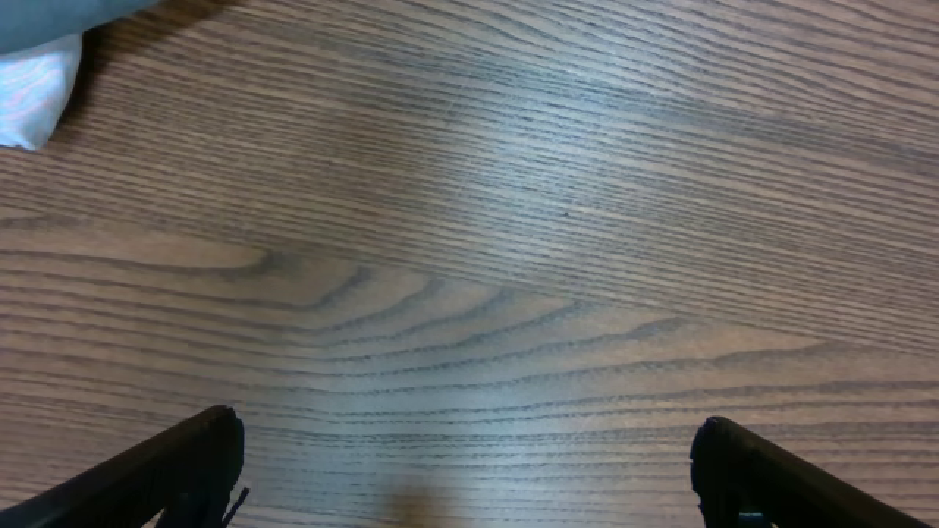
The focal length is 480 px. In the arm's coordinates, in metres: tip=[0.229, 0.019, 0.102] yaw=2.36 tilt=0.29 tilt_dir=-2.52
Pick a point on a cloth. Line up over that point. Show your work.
Cloth: pixel (40, 68)
Going straight down, the gripper lands at: (455, 299)
Gap right in the picture ≈ -0.139 m
Gap up in the picture ≈ 0.085 m
Picture right, in the arm's axes = (cos(yaw), sin(yaw)) = (cos(2.36), sin(2.36)) = (-0.710, 0.704)
Picture up, in the arm's axes = (-sin(yaw), cos(yaw)) = (-0.704, -0.710)
Move = gap right × picture right + gap up × picture up = -0.139 × (-0.710, 0.704) + 0.085 × (-0.704, -0.710) = (0.039, -0.158) m
Goal = tip + move = (0.229, 0.019) + (0.039, -0.158) = (0.268, -0.139) m
Length of the move = √(0.039² + (-0.158)²) = 0.163 m
Lined up before the move (within 0.02 m)? 0.163 ≥ 0.02, so no
